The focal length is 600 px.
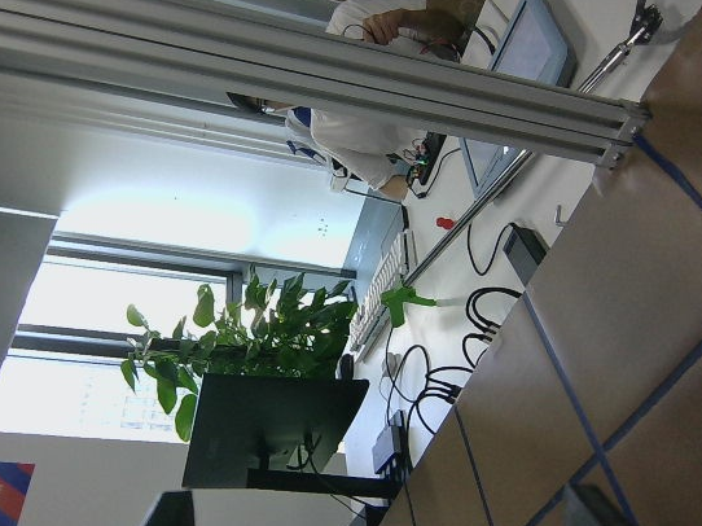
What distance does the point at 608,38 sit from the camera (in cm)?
81.7

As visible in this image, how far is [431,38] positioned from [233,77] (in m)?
1.145

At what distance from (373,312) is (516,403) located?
0.761m

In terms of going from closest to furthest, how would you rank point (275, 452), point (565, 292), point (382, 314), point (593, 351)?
point (593, 351), point (565, 292), point (275, 452), point (382, 314)

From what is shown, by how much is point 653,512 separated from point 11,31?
0.678m

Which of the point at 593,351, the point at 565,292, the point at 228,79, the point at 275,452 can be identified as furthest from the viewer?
the point at 275,452

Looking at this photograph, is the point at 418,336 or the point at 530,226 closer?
the point at 530,226

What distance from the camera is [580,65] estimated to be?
2.849 feet

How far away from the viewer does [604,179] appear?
0.664 meters

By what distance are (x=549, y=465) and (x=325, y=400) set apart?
1.793 feet

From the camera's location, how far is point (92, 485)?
8.052 feet

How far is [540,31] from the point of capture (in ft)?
3.033

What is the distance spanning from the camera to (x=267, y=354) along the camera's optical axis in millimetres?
3177

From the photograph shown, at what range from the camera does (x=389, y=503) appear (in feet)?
4.138

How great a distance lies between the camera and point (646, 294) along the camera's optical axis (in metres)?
0.583

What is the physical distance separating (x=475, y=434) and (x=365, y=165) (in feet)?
3.518

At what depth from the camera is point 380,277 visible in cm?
151.1

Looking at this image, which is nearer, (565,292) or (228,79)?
(228,79)

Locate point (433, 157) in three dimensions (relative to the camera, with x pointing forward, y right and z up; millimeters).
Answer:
(1346, 181, 233)

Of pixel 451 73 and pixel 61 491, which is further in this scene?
pixel 61 491

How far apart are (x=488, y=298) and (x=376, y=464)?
569 millimetres

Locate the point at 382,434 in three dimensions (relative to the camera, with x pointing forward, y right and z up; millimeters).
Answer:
(1403, 74, -403)

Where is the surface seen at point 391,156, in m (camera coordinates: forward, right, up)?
(1.735, 0.116, 0.304)
